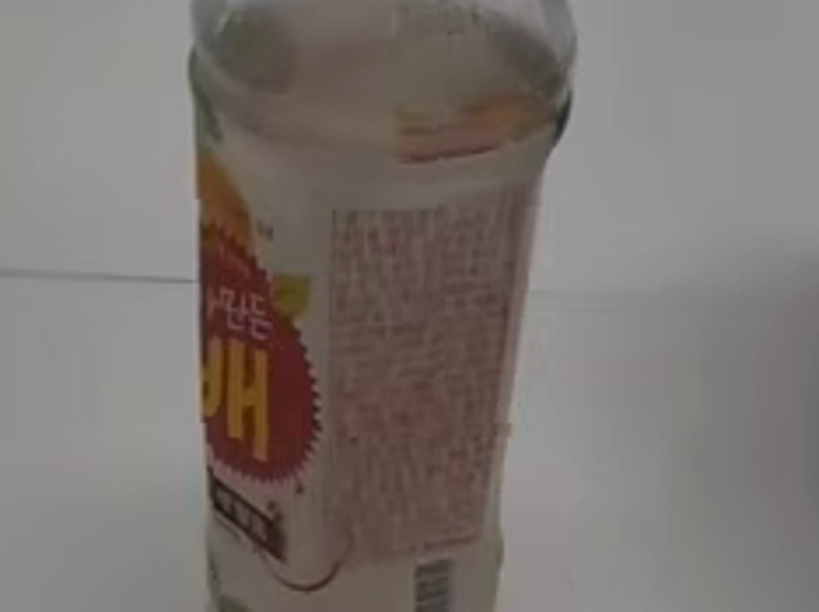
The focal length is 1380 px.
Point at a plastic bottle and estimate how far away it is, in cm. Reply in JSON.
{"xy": [365, 194], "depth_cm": 23.0}
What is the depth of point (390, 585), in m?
0.29
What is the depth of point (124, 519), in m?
0.35
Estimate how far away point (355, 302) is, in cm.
24.3
